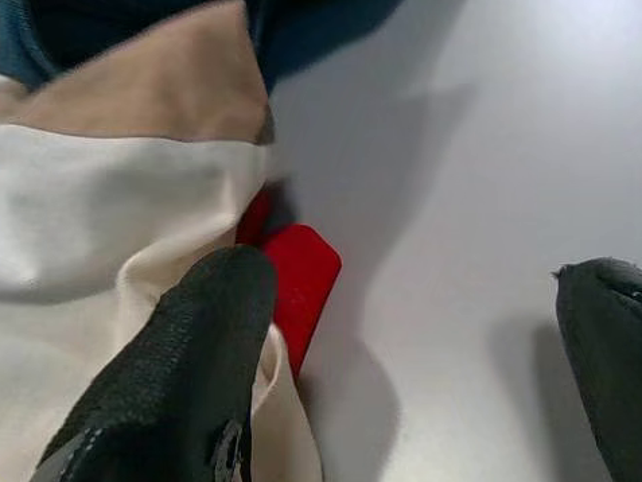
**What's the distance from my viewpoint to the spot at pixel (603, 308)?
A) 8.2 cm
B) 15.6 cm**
A

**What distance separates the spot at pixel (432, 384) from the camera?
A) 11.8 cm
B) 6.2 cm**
A

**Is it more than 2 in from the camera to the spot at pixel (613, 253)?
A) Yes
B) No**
A

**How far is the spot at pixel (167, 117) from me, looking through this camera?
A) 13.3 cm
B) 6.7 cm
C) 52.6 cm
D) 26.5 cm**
A

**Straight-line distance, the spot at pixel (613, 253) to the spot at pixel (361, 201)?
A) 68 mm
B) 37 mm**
A

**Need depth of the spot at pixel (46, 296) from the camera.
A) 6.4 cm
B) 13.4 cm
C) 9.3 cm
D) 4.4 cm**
B

